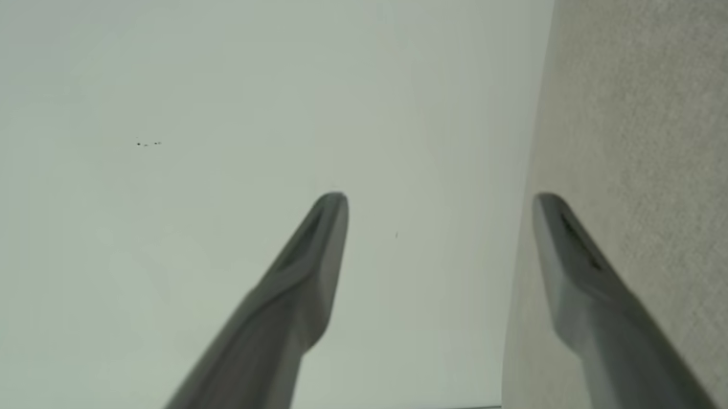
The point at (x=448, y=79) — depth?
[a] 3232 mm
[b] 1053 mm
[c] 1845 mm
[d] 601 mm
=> [d] 601 mm
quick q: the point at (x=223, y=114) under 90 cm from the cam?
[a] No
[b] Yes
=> [b] Yes
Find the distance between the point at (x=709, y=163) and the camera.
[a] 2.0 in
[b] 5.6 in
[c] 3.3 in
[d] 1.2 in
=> [b] 5.6 in
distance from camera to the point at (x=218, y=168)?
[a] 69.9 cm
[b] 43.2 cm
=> [a] 69.9 cm
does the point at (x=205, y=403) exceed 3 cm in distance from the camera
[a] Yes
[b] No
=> [a] Yes
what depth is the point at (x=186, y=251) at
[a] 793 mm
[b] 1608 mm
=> [a] 793 mm
